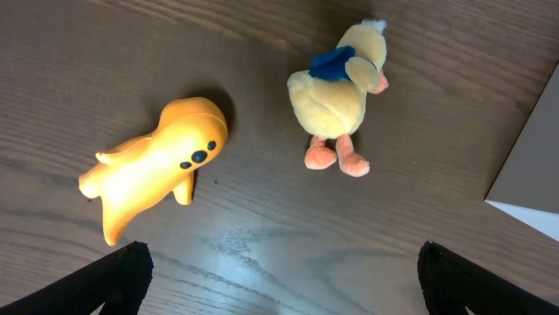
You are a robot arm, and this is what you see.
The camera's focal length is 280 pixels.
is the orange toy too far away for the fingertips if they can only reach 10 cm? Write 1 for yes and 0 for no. 1
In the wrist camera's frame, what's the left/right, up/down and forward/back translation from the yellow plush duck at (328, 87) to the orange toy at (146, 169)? 15.5 cm to the left, 7.0 cm down and 0.4 cm back
